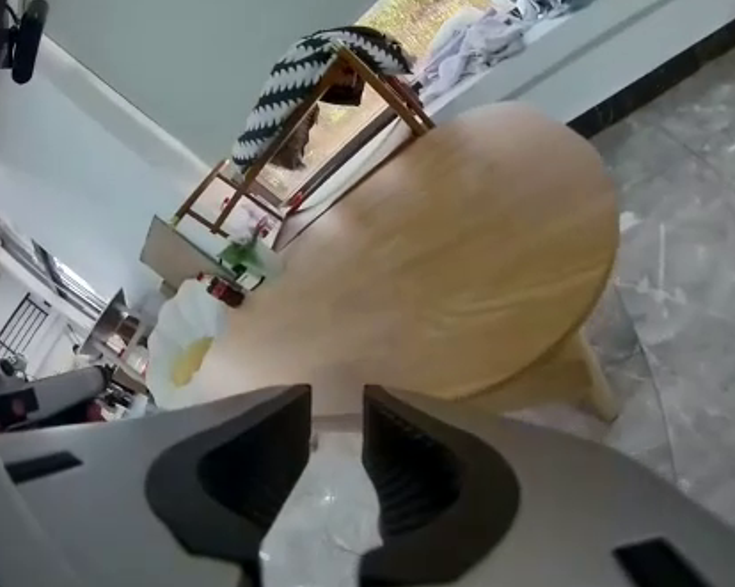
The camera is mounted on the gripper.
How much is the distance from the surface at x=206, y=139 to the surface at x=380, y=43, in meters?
1.012 m

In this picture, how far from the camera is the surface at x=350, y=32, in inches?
16.0 in

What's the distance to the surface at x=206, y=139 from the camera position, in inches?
39.9 in

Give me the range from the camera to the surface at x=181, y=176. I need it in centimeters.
101.4 cm

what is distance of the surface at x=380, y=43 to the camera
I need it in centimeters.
42.8 cm

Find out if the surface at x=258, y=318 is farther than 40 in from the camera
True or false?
false

